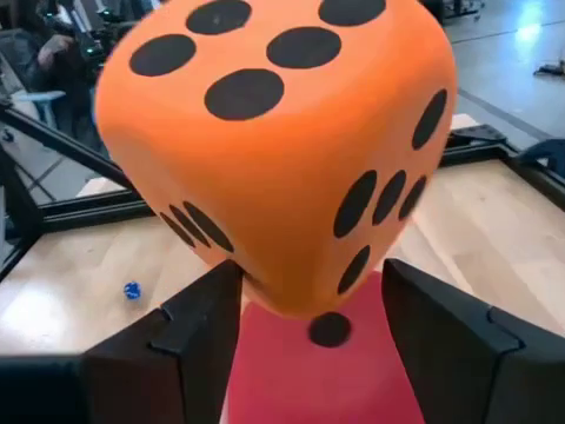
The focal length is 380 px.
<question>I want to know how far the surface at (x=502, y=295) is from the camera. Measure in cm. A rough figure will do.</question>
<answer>35 cm</answer>
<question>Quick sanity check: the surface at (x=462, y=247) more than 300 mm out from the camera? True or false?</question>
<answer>true</answer>
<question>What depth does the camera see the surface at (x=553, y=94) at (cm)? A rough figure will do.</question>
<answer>282 cm</answer>
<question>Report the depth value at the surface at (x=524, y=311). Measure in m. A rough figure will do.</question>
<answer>0.33 m</answer>
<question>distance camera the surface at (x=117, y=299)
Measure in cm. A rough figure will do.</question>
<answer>44 cm</answer>
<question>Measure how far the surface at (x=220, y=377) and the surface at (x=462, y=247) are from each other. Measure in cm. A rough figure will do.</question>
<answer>39 cm</answer>
